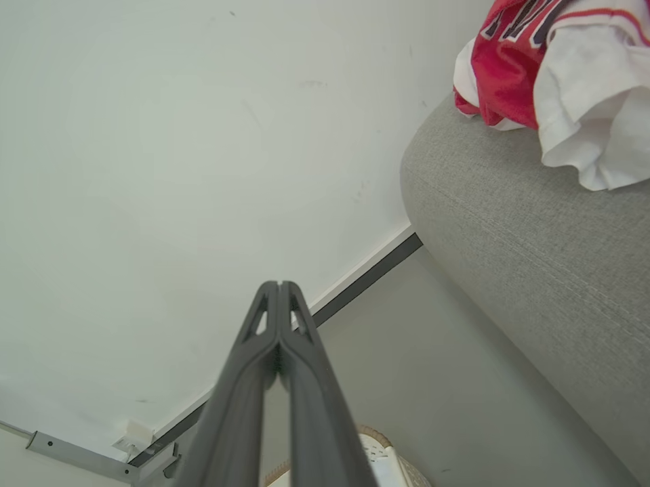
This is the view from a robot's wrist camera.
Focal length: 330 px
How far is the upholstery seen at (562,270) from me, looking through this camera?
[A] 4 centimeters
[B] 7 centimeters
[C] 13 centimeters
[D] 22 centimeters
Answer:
D
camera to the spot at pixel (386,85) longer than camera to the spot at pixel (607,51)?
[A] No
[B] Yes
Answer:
B
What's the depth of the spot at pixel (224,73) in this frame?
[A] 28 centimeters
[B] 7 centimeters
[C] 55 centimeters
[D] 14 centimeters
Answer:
C
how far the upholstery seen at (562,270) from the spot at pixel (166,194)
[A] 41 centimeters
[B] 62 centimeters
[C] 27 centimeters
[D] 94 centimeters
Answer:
B
